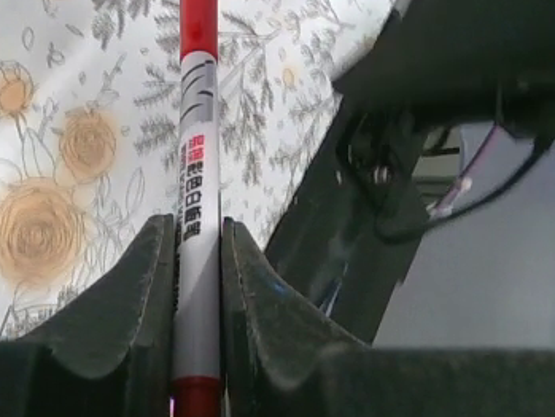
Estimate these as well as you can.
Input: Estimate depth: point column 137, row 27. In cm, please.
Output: about 27 cm
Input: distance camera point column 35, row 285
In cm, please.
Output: about 23 cm
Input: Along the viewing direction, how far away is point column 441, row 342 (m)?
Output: about 0.50 m
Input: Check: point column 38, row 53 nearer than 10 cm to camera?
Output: no
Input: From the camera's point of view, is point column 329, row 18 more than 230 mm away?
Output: yes
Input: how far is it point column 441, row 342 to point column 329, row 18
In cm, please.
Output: about 26 cm
